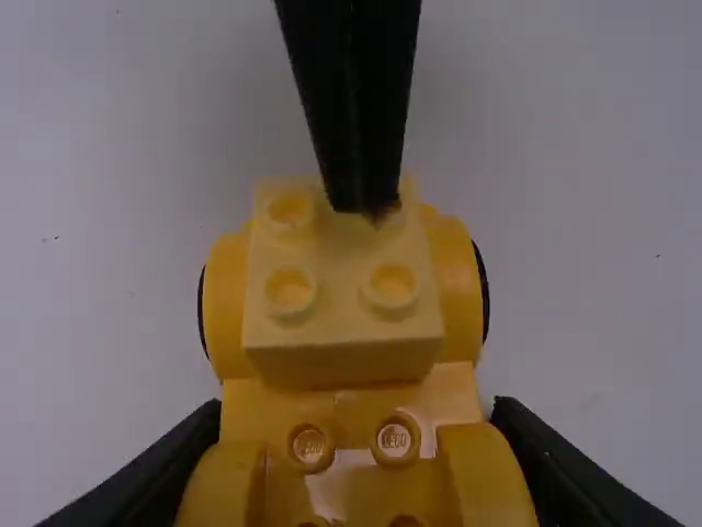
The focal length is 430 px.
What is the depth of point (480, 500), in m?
0.064
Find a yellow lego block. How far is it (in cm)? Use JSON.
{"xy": [342, 310], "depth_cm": 7.0}
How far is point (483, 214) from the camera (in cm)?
12.9
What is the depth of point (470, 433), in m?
0.075
